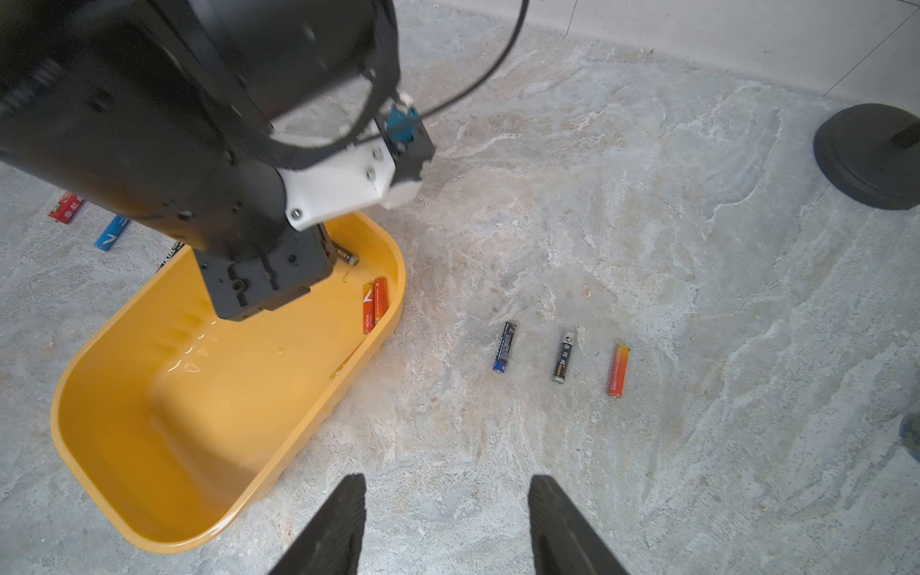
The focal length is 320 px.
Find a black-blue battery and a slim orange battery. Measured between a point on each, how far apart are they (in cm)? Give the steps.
Black-blue battery: pixel (500, 366), depth ≈ 28.2 cm
Slim orange battery: pixel (378, 290), depth ≈ 30.3 cm
Difference across the image ≈ 12.7 cm
Depth difference = 30.3 − 28.2 = 2.1 cm
Total distance = √(difference across the image² + depth difference²) = √(12.7² + 2.1²) = 12.9 cm
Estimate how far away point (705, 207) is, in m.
0.330
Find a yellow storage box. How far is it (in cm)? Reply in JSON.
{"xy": [193, 400], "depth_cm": 28.6}
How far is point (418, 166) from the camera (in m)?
0.209
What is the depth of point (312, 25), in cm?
11.7
